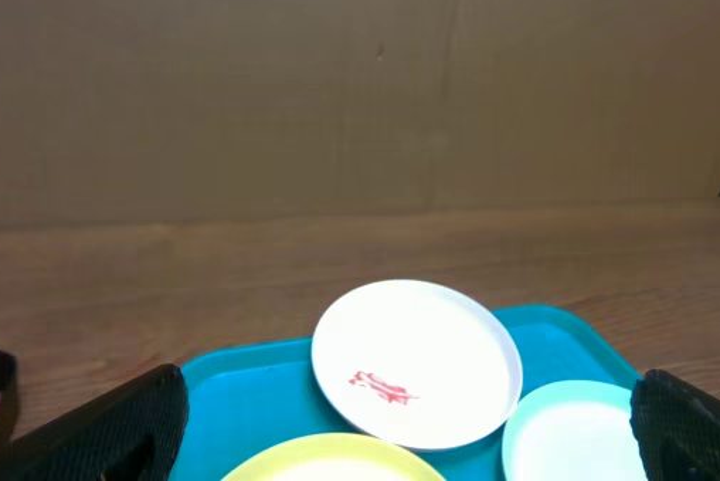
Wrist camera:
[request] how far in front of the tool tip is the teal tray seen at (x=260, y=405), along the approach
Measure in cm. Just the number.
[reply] 19.8
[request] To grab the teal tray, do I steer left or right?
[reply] left
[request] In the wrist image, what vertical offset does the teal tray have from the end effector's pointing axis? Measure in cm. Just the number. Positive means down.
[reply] 22.0
